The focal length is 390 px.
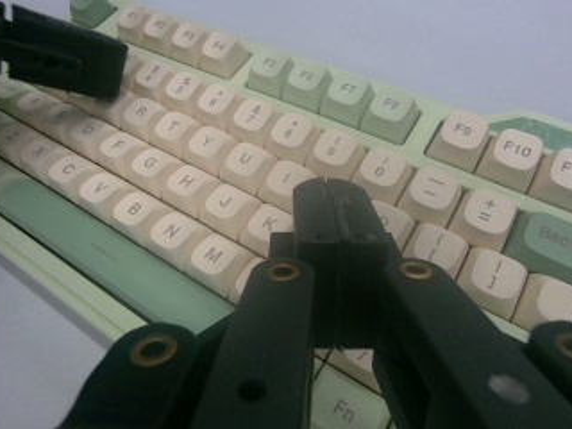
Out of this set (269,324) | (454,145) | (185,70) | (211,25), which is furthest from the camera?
(211,25)

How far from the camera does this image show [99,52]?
0.153 meters

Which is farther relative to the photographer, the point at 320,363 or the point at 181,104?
the point at 181,104

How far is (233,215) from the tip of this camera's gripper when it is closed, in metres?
0.040

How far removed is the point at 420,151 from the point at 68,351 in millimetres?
153

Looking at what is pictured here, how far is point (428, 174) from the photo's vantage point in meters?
0.132

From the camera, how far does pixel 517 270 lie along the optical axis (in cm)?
11.4

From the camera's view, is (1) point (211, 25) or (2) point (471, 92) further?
(1) point (211, 25)

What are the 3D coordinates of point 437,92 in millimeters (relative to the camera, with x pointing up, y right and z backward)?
(66, 81, -205)

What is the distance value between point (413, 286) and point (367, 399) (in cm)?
5.4

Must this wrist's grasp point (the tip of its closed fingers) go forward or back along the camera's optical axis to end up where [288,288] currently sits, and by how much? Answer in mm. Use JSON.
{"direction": "back", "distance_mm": 47}

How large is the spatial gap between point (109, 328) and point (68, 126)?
94mm

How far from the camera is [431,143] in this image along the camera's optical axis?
0.478 ft

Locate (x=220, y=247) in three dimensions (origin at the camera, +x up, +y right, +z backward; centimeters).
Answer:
(-1.1, -2.2, -13.2)

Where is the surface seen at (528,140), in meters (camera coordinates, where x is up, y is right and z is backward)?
(0.026, 0.083, -0.130)

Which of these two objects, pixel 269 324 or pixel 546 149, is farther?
pixel 546 149

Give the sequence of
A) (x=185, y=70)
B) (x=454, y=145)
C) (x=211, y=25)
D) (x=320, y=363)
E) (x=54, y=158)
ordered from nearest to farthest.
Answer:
(x=320, y=363)
(x=454, y=145)
(x=54, y=158)
(x=185, y=70)
(x=211, y=25)

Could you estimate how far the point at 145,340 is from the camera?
0.058 meters

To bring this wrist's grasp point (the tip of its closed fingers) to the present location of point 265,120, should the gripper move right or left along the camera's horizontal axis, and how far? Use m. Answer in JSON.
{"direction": "left", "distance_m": 0.020}

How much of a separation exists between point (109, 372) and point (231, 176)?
0.103m

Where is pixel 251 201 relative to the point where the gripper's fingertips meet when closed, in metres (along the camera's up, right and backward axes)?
(0.011, -0.025, -0.028)

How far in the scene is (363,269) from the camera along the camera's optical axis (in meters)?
0.073

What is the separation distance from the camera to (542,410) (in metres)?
0.043

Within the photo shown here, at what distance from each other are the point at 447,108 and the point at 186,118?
0.356 feet

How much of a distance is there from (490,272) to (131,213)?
12.2 centimetres

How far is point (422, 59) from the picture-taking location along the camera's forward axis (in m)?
0.220

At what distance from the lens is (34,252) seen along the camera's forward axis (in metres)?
0.147
